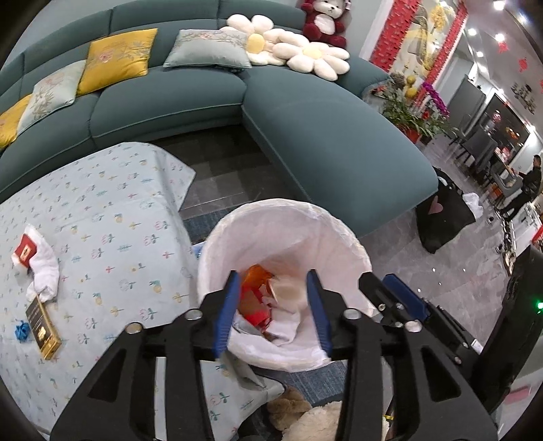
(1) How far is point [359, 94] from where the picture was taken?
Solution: 109.3 centimeters
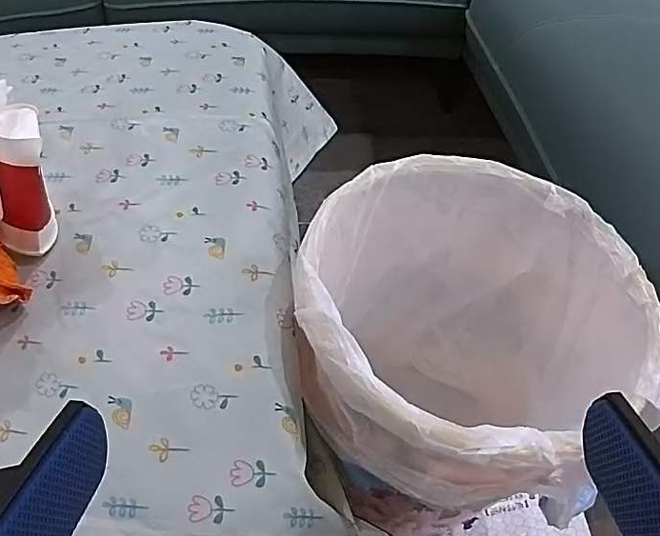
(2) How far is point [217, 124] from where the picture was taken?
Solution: 49.3 centimeters
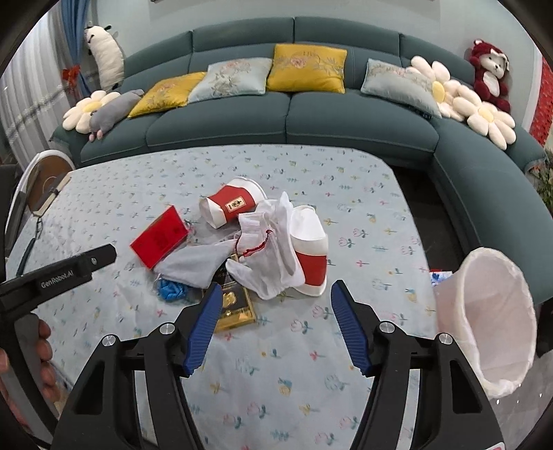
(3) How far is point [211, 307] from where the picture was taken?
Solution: 9.9 centimeters
